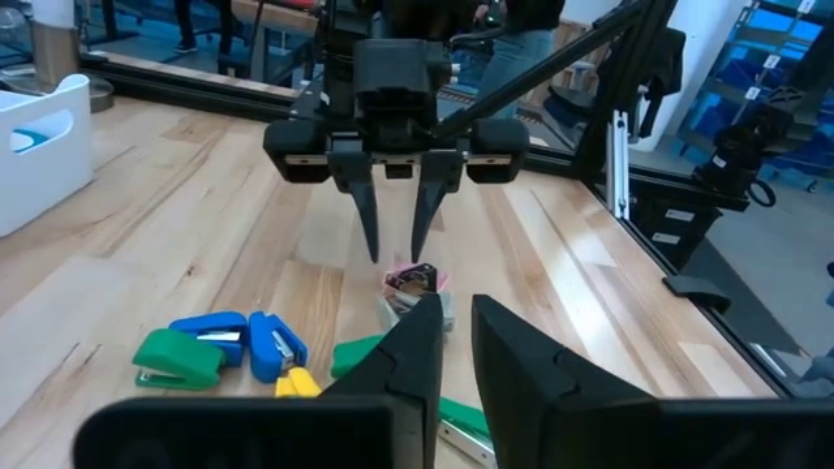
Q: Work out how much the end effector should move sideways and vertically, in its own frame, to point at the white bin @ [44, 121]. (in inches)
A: 10.9 left, 1.3 up
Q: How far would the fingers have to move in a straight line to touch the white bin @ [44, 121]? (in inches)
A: 13.8
